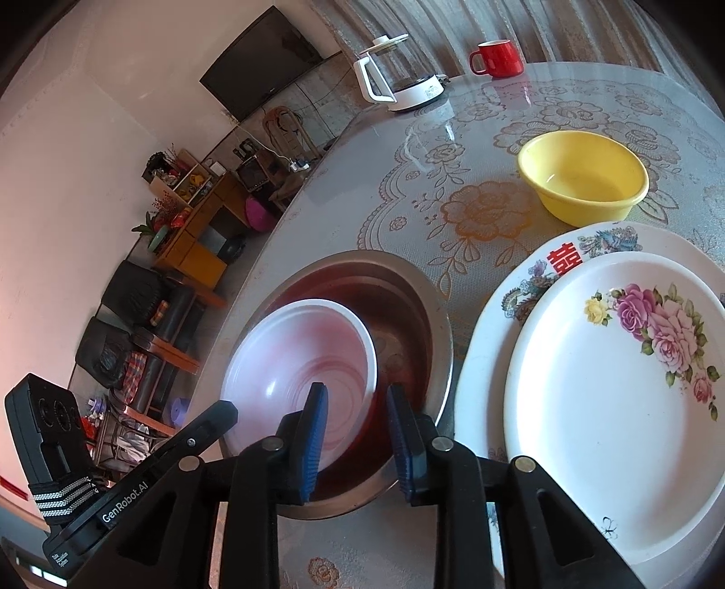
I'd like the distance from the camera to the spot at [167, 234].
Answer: 2.14 meters
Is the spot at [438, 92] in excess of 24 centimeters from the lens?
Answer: Yes
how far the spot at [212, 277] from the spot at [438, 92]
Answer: 2.54 meters
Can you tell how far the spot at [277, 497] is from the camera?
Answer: 0.07 meters
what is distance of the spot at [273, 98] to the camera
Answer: 1.60 meters
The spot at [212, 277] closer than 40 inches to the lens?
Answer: No
